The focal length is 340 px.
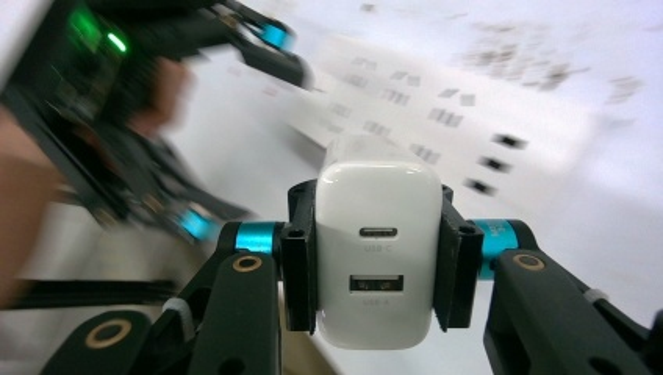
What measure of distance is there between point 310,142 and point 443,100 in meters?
0.14

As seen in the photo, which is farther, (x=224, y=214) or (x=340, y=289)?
(x=224, y=214)

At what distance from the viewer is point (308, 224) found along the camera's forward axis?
83mm

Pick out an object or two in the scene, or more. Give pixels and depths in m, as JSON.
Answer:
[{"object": "white USB charger", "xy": [376, 253], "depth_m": 0.087}]

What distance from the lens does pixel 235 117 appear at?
1.348 ft

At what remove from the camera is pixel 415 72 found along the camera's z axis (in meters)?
0.23

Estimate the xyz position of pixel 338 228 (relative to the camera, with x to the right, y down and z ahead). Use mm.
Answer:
(2, 11, 85)

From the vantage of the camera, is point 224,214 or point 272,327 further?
point 224,214

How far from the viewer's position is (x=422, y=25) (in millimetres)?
265

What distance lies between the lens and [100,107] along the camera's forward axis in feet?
0.53

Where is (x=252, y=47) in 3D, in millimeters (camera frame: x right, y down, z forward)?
(-40, -72, 175)

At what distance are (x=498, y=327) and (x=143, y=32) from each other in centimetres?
18.6

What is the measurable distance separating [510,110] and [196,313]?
178mm

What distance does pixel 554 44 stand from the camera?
0.657ft

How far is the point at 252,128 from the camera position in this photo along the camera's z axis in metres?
0.38

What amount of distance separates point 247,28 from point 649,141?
20.9 cm

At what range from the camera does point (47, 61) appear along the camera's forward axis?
15.0cm

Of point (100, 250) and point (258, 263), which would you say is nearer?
point (258, 263)
